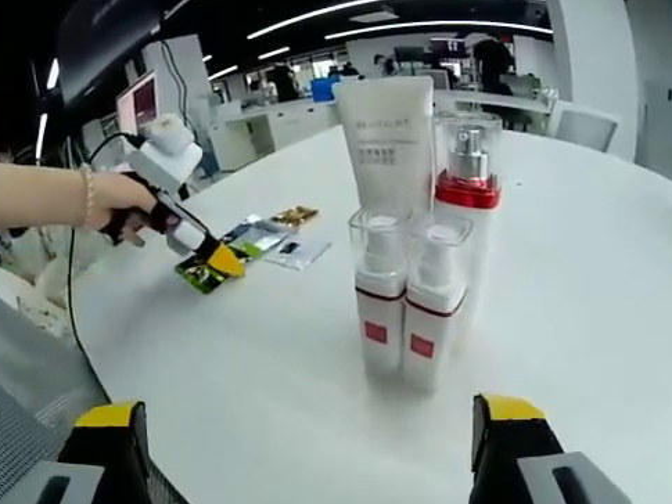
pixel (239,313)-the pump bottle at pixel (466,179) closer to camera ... The pump bottle at pixel (466,179).
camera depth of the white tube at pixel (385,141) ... 16 cm.
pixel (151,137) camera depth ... 24 cm.
